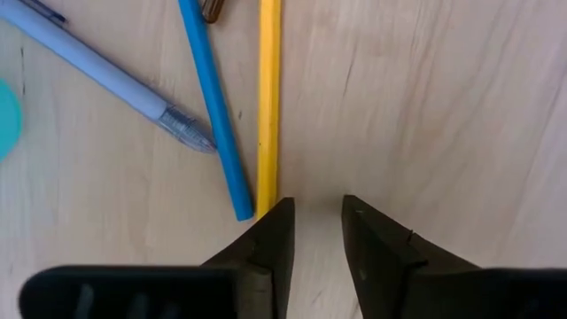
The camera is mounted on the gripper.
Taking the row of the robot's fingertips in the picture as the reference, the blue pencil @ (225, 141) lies above it.
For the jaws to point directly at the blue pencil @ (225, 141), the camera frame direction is up.
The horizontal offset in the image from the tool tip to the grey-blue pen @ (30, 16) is 10.7 centimetres left.
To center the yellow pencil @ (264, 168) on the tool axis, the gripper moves 1.8 centimetres left and 1.7 centimetres up.
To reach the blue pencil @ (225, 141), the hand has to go left.
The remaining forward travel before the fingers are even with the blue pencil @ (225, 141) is 0.6 centimetres.
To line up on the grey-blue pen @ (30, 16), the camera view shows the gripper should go up.
